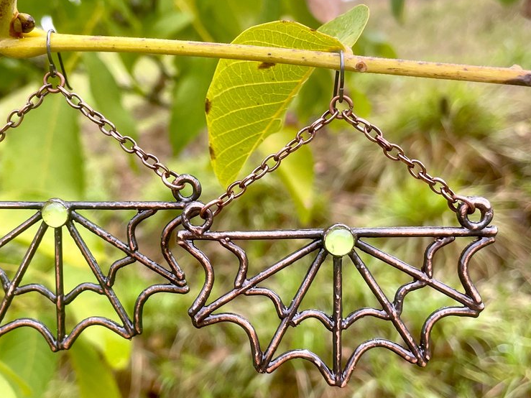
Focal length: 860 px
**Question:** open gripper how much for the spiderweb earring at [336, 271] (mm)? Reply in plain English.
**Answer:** Somewhere near 53 millimeters.

